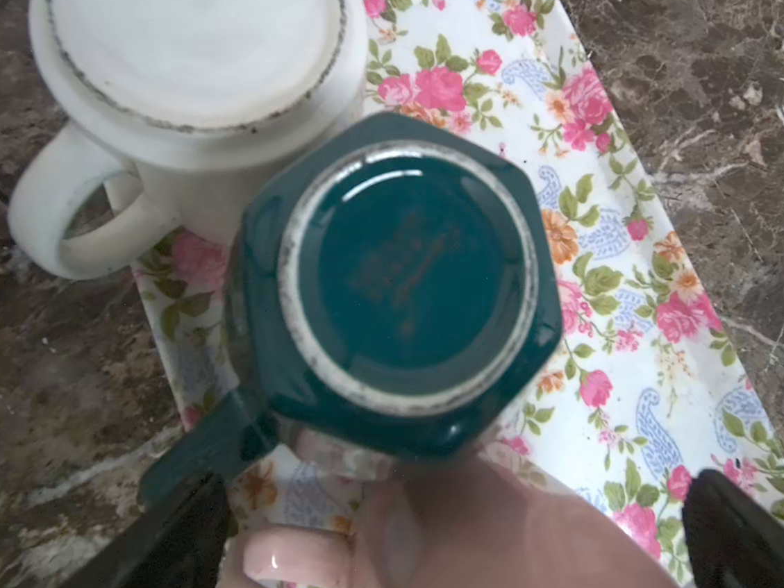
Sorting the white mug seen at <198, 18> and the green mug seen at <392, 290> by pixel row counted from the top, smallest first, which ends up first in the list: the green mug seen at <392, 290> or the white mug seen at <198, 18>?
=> the white mug
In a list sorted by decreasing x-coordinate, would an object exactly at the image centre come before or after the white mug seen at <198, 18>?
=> before
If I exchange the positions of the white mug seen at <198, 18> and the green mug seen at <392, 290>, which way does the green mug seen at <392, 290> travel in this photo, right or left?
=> left
